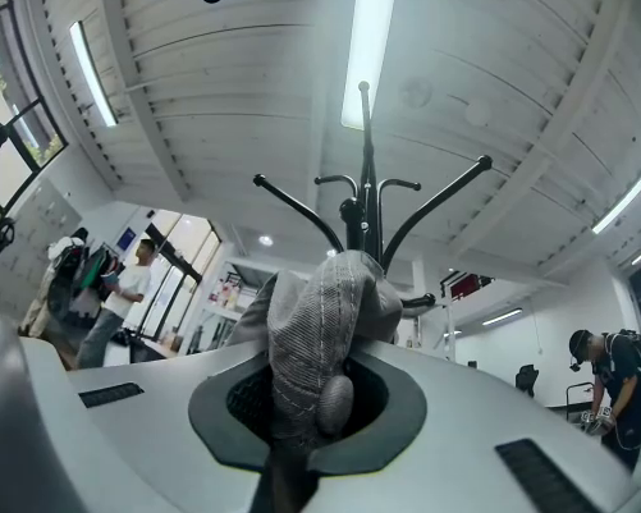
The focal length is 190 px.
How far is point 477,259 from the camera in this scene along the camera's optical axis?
2299 millimetres

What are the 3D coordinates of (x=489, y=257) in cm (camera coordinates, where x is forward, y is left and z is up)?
(230.6, -244.1, -6.6)

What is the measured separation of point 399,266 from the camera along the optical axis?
2.477 m

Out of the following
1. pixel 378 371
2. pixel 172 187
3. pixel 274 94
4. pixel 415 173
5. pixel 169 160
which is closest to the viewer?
pixel 378 371

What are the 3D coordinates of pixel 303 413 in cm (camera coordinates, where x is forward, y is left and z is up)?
(7.4, 0.7, -7.0)

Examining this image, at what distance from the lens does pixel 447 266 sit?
2.269m

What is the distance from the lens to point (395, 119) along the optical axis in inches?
47.68

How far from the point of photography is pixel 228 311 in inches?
50.95

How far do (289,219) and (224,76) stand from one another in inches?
65.20

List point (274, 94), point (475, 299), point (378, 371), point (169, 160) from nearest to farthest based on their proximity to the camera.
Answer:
point (378, 371)
point (274, 94)
point (169, 160)
point (475, 299)

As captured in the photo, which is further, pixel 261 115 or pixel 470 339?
pixel 470 339

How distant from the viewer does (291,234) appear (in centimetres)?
231.3

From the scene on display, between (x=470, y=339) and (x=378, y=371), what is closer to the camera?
(x=378, y=371)

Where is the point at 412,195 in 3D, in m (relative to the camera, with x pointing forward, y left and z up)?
(1.815, -0.949, 0.615)

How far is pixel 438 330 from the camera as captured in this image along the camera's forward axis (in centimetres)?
157.1

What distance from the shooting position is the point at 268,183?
30.2 centimetres

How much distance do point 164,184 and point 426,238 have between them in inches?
148.86

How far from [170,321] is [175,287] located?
0.993 meters

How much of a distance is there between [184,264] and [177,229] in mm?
1070

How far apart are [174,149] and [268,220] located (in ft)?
4.786

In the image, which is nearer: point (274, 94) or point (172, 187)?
point (274, 94)

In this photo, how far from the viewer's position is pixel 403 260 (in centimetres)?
236.4

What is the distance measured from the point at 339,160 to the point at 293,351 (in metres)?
1.823
